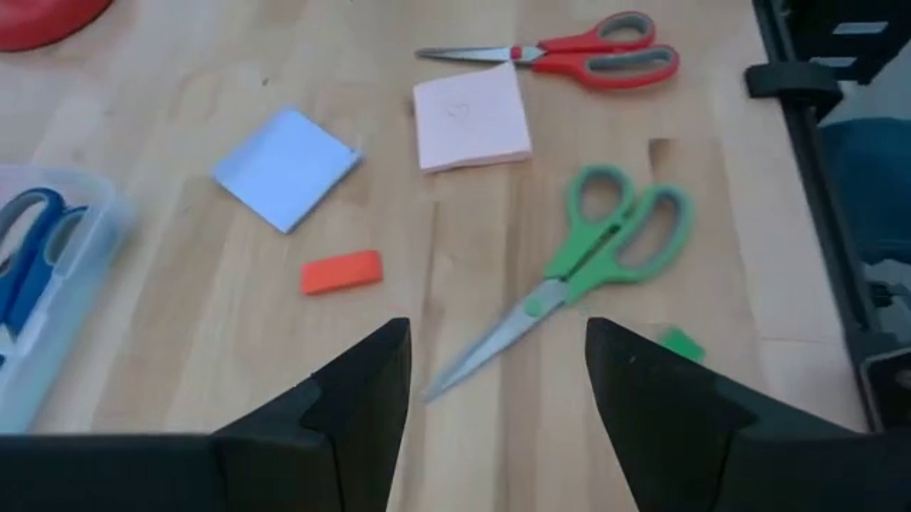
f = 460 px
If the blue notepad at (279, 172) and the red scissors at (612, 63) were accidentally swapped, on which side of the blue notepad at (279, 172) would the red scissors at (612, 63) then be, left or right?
Left
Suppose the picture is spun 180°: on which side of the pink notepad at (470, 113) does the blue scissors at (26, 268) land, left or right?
Right
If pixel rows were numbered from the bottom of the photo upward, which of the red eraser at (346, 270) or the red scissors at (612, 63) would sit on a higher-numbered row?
The red scissors
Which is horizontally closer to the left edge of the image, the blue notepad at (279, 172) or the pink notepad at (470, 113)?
The blue notepad
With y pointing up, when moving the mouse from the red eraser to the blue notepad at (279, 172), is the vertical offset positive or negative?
Positive
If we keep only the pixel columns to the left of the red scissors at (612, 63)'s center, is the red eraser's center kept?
Yes
